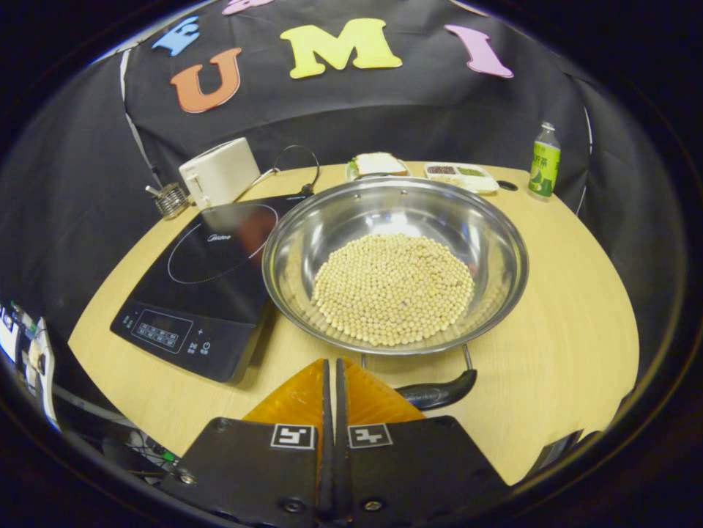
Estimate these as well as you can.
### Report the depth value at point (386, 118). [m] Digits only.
0.605

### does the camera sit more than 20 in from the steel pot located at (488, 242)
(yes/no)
No.

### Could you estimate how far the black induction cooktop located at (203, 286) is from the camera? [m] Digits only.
0.244

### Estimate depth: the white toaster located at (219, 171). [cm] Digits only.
45.4

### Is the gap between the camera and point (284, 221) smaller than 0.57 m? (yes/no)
Yes.

